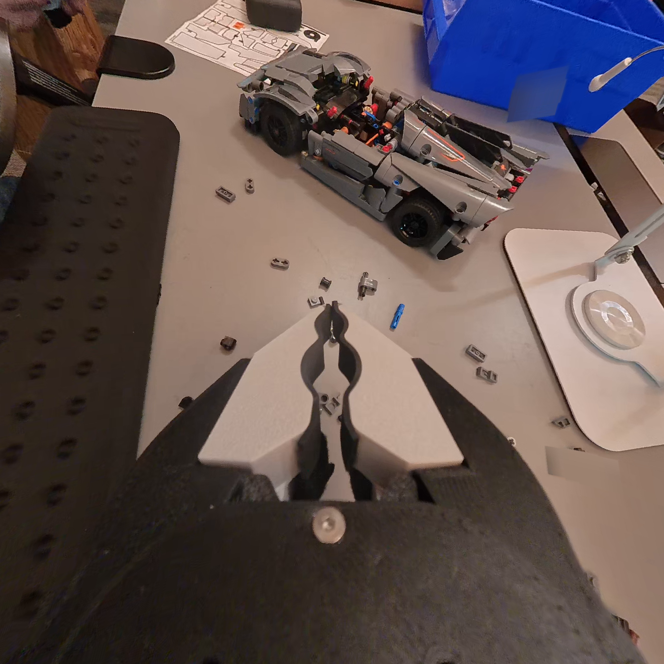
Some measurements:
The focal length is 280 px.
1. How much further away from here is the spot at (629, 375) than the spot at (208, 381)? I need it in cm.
6.3 centimeters
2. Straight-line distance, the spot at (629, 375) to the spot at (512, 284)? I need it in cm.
13.0 centimeters
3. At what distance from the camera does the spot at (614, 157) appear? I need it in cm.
40.9 centimeters
